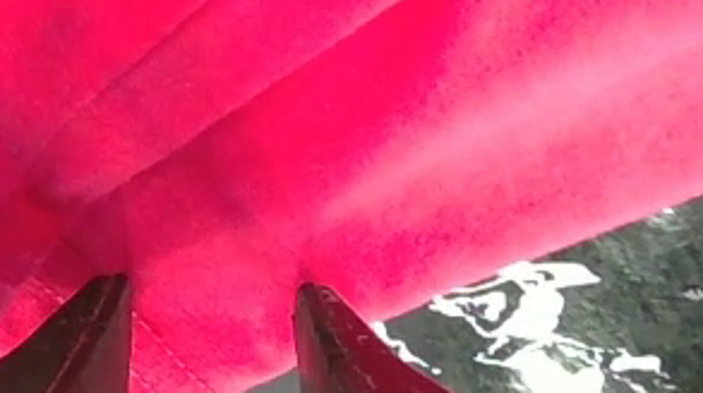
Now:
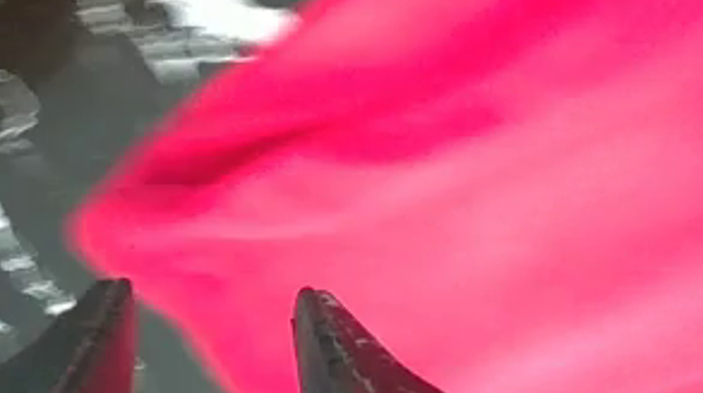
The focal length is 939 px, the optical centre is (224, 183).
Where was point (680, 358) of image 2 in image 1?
out of view
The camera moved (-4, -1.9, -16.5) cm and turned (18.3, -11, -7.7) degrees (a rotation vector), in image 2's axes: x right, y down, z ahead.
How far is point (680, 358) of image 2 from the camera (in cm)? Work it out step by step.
Match in image 1: out of view, so can't triangulate
Depth by eye ≈ 26.5 cm
